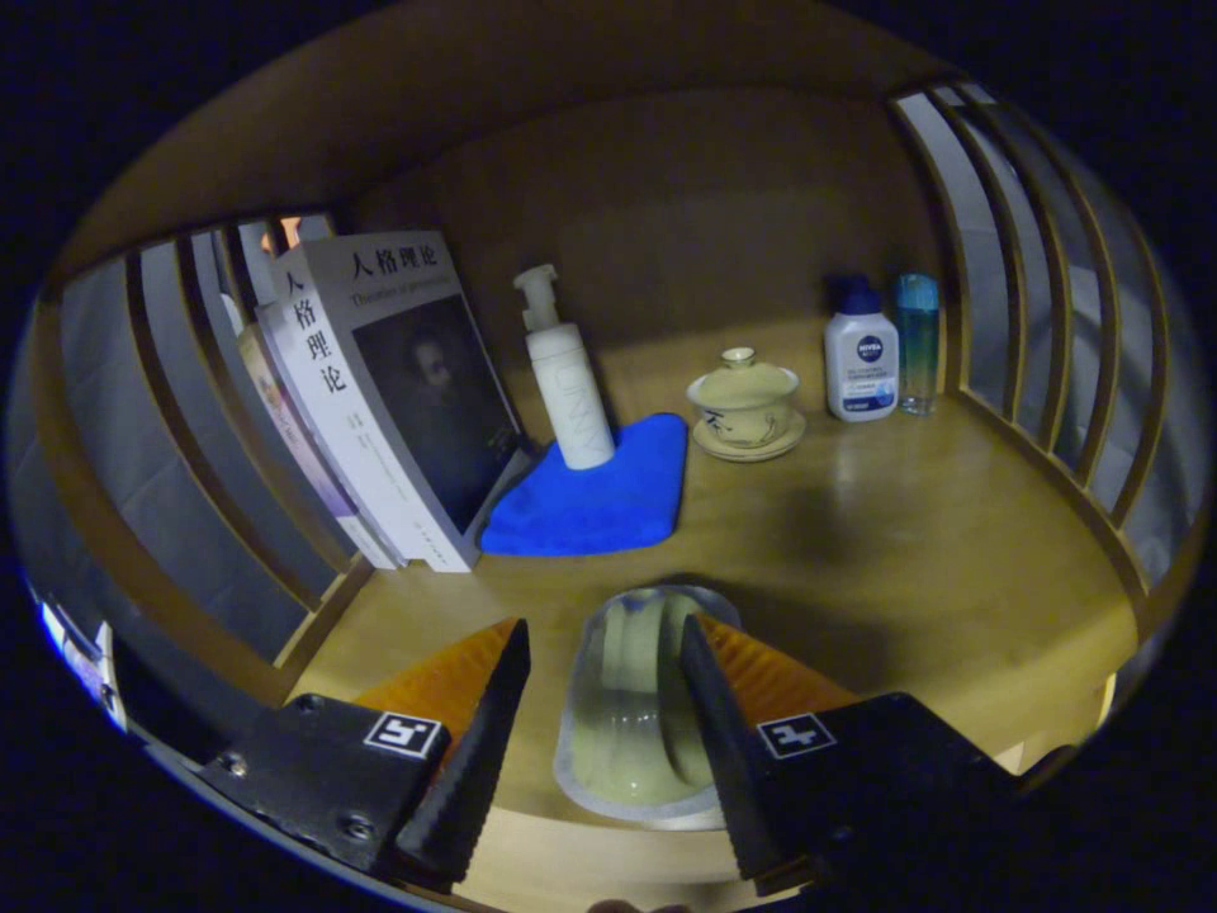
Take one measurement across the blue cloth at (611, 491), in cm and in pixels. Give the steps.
Real span ≈ 14.6 cm
Edges: (483, 531), (682, 470)
Span in pixels = √((682 - 483)² + (531 - 470)²) = 208 px
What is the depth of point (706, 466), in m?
0.305
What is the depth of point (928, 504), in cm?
19.7
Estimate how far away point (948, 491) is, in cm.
19.7
